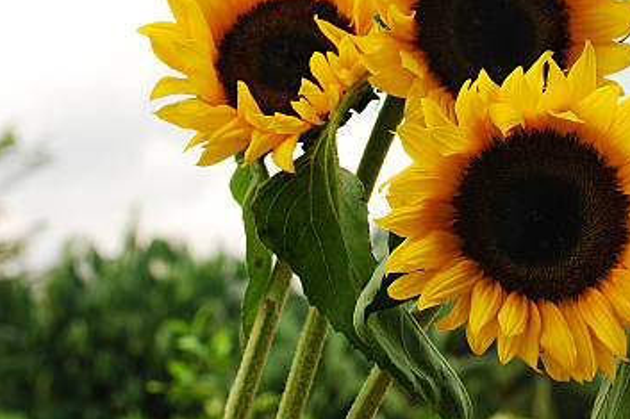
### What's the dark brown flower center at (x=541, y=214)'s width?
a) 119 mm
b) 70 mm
b

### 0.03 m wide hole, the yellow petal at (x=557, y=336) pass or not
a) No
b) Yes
b

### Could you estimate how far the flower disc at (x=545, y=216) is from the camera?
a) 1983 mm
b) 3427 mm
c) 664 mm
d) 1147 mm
c

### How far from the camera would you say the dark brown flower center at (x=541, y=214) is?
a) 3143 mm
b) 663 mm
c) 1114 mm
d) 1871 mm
b

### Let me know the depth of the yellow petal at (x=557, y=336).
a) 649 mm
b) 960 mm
a

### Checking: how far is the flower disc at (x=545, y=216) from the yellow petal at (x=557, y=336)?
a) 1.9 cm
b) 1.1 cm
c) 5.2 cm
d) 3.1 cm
c

